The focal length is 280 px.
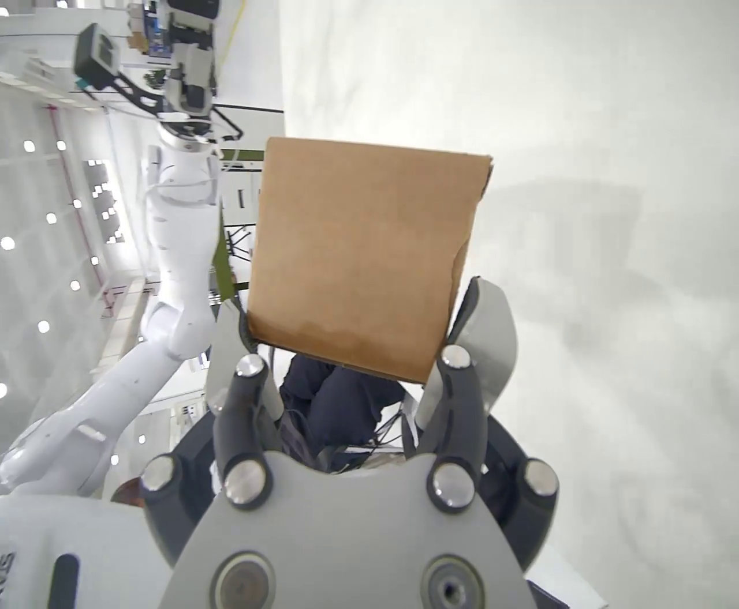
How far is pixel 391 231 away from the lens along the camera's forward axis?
100mm

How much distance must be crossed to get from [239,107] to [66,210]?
678.1 cm

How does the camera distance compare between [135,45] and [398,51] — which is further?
[135,45]

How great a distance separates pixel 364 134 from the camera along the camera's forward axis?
0.330m

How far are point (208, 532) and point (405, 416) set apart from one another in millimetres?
860

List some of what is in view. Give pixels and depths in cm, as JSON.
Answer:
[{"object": "carton", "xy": [365, 248], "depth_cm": 10.2}]

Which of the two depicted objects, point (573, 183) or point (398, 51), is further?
point (398, 51)

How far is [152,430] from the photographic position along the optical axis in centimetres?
541.7

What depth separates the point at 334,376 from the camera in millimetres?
766

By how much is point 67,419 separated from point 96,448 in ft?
0.216

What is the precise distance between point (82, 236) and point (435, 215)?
8.388 metres

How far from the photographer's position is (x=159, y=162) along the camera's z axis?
395 mm

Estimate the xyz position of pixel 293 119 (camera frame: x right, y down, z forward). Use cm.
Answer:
(-12.8, -33.0, 51.9)

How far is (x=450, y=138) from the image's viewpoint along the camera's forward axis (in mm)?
227

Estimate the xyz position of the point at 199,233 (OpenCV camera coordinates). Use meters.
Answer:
(-0.272, -0.096, 0.460)

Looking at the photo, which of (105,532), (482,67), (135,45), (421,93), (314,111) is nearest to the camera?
(482,67)

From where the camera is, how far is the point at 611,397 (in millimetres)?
155

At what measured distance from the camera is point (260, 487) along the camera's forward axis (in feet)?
0.172
